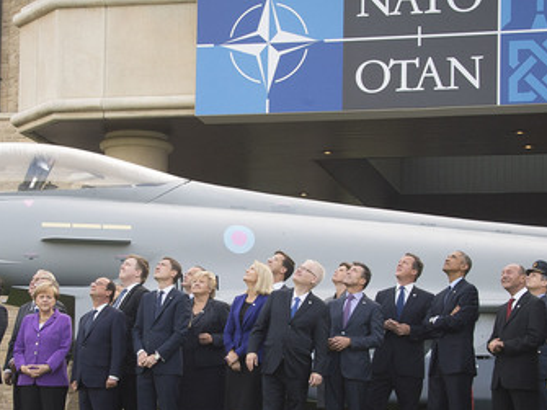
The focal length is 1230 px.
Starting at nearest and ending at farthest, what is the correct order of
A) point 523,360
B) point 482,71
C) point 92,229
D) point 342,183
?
point 523,360 → point 92,229 → point 482,71 → point 342,183

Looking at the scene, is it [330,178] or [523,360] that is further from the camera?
[330,178]

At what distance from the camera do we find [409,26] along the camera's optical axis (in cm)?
2125

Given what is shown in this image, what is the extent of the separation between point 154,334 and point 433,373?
2.75 m

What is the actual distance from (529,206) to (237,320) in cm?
1959

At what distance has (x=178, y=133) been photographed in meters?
23.9

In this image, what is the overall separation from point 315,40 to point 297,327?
1092cm

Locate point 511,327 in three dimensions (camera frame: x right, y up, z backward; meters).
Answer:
(2.22, -1.14, -11.48)

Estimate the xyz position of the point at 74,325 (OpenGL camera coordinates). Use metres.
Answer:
(-2.24, -1.36, -13.73)

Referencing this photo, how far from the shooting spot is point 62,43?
74.2 ft

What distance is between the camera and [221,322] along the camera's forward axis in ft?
41.0

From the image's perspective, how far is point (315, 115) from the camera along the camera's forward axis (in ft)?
71.4

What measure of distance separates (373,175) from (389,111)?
790 centimetres

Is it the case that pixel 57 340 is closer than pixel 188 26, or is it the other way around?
pixel 57 340

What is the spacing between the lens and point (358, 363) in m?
11.9

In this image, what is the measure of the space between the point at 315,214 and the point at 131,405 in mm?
3448

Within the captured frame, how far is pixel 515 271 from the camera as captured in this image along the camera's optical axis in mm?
11738

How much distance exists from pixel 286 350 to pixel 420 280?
3518 mm

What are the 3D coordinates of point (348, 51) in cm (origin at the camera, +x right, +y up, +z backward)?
(130, 266, -2157)

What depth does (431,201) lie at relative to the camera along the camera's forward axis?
3161 cm

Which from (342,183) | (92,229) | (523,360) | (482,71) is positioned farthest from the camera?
(342,183)

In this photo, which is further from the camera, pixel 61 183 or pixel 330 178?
pixel 330 178

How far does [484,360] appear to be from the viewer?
45.6 ft
